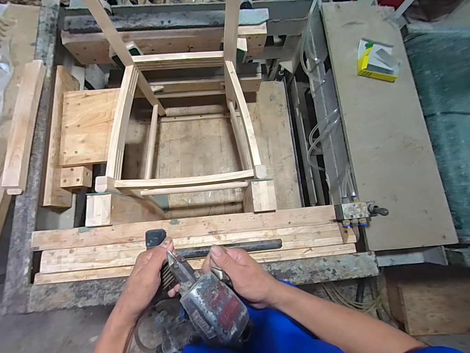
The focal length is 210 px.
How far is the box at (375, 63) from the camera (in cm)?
67.4
